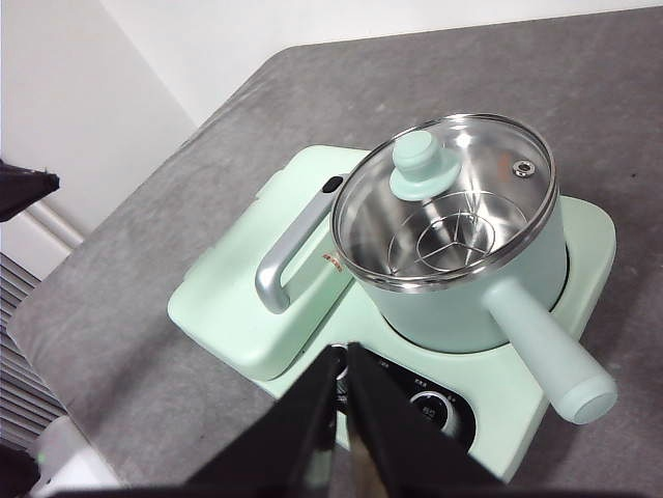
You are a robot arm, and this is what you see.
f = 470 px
Checking: how far is the surface at (60, 280) from the steamer at (466, 296)? Give it in mm. Roughly is fine. 748 mm
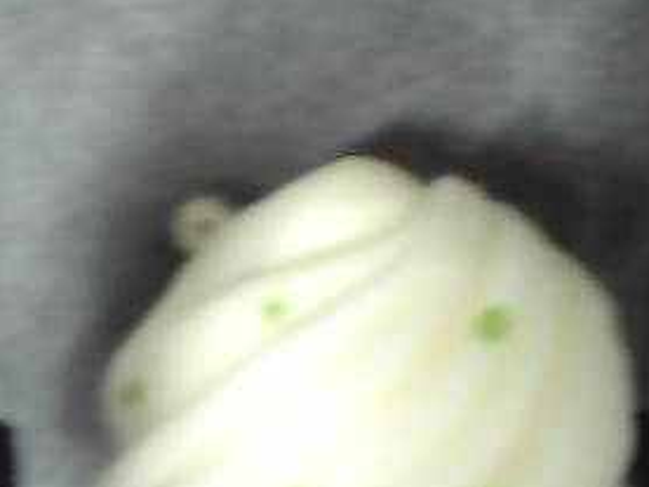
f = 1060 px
Checking: how far is the pleated bun at (370, 427) from the surface at (81, 191)? Give it in mm. Roughly is fine. 48 mm
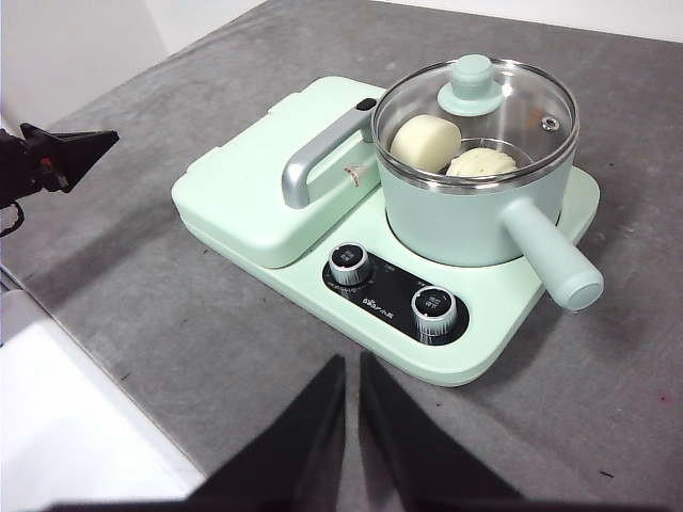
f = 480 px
Checking: how far is the surface at (192, 36) from the bench at (193, 309)? Give it in mm. Roughly is fine. 1210 mm
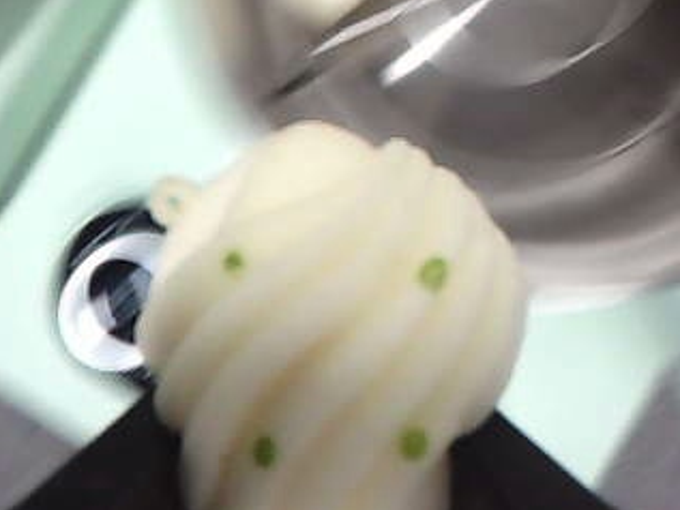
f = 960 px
Checking: how far is the pleated bun at (327, 367) from the surface at (262, 339)? Give it in mm. Roughly is fine. 7 mm
